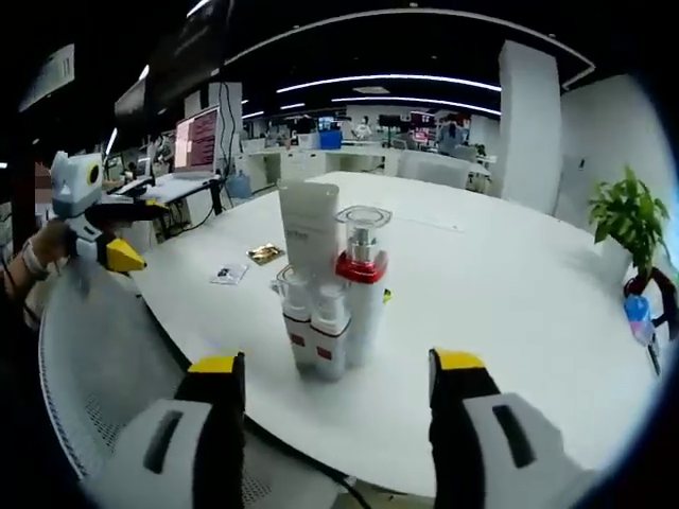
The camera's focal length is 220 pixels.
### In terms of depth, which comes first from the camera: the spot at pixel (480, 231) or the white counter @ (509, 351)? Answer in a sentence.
In the comparison between the spot at pixel (480, 231) and the white counter @ (509, 351), the closer to the camera is the white counter @ (509, 351).

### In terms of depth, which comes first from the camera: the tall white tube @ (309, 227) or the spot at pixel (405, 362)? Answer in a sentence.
In the comparison between the tall white tube @ (309, 227) and the spot at pixel (405, 362), the closer to the camera is the tall white tube @ (309, 227).

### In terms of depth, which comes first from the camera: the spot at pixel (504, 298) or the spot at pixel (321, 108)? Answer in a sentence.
In the comparison between the spot at pixel (504, 298) and the spot at pixel (321, 108), the closer to the camera is the spot at pixel (504, 298).

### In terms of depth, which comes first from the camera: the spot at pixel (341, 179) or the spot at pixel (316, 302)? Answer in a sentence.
In the comparison between the spot at pixel (341, 179) and the spot at pixel (316, 302), the closer to the camera is the spot at pixel (316, 302).

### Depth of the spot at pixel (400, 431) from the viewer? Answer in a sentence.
The spot at pixel (400, 431) appears at a camera distance of 6.1 inches.

